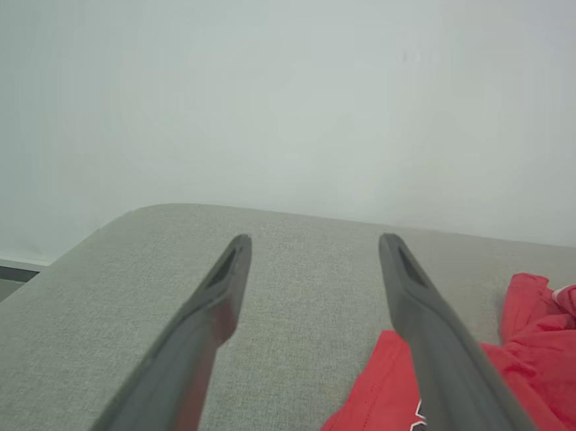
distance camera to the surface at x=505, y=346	23.9 cm
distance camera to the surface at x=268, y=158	63.0 cm
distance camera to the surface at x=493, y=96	53.8 cm
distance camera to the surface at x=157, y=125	63.6 cm
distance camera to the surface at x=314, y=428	20.0 cm
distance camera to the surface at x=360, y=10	52.3 cm
